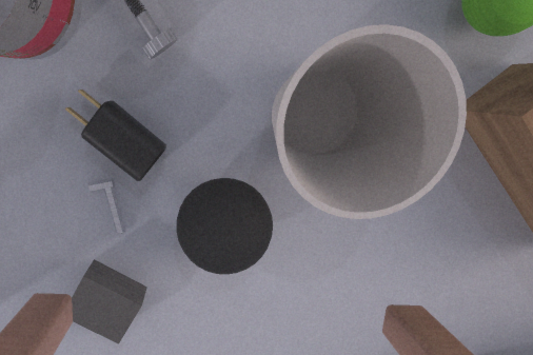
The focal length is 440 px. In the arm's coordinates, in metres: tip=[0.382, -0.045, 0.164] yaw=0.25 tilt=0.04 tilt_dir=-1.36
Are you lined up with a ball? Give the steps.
Ball: at (224, 225)
Going straight down, the gripper lands at: (218, 217)
Offset right in the picture ≈ 0.003 m
Offset up in the picture ≈ -0.004 m
Picture right, in the arm's axes = (cos(yaw), sin(yaw)) = (cos(0.25), sin(0.25)) = (0.969, 0.247)
Picture up, in the arm's axes = (-sin(yaw), cos(yaw)) = (-0.247, 0.969)
Move = offset right × picture right + offset up × picture up = 0.003 × (0.969, 0.247) + (-0.004) × (-0.247, 0.969) = (0.004, -0.003) m
Target = tip + move = (0.382, -0.045) + (0.004, -0.003) = (0.386, -0.048) m
Length of the move = √(0.004² + (-0.003)²) = 0.005 m
Lined up (within 0.02 m)? 0.005 < 0.02, so yes
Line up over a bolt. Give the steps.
Bolt: at (146, 23)
Going straight down, the gripper lands at: (218, 217)
Offset right in the picture ≈ -0.042 m
Offset up in the picture ≈ 0.097 m
Picture right, in the arm's axes = (cos(yaw), sin(yaw)) = (cos(0.25), sin(0.25)) = (0.969, 0.247)
Picture up, in the arm's axes = (-sin(yaw), cos(yaw)) = (-0.247, 0.969)
Move = offset right × picture right + offset up × picture up = -0.042 × (0.969, 0.247) + 0.097 × (-0.247, 0.969) = (-0.065, 0.084) m
Target = tip + move = (0.382, -0.045) + (-0.065, 0.084) = (0.317, 0.039) m
Length of the move = √((-0.065)² + 0.084²) = 0.106 m
Lined up before the move (within 0.02 m)? 0.106 ≥ 0.02, so no
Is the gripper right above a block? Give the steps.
Block: at (106, 301)
Going straight down, the gripper lands at: (218, 217)
Offset right in the picture ≈ -0.067 m
Offset up in the picture ≈ -0.064 m
Picture right, in the arm's axes = (cos(yaw), sin(yaw)) = (cos(0.25), sin(0.25)) = (0.969, 0.247)
Picture up, in the arm's axes = (-sin(yaw), cos(yaw)) = (-0.247, 0.969)
Move = offset right × picture right + offset up × picture up = -0.067 × (0.969, 0.247) + (-0.064) × (-0.247, 0.969) = (-0.049, -0.079) m
Target = tip + move = (0.382, -0.045) + (-0.049, -0.079) = (0.333, -0.124) m
Length of the move = √((-0.049)² + (-0.079)²) = 0.093 m
Lined up (within 0.02 m)? 0.093 ≥ 0.02, so no
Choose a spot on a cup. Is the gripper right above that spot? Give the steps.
Cup: at (370, 121)
Going straight down, the gripper lands at: (218, 217)
Offset right in the picture ≈ 0.084 m
Offset up in the picture ≈ 0.050 m
Picture right, in the arm's axes = (cos(yaw), sin(yaw)) = (cos(0.25), sin(0.25)) = (0.969, 0.247)
Picture up, in the arm's axes = (-sin(yaw), cos(yaw)) = (-0.247, 0.969)
Move = offset right × picture right + offset up × picture up = 0.084 × (0.969, 0.247) + 0.050 × (-0.247, 0.969) = (0.069, 0.069) m
Target = tip + move = (0.382, -0.045) + (0.069, 0.069) = (0.451, 0.024) m
Length of the move = √(0.069² + 0.069²) = 0.098 m
Lined up (within 0.02 m)? 0.098 ≥ 0.02, so no
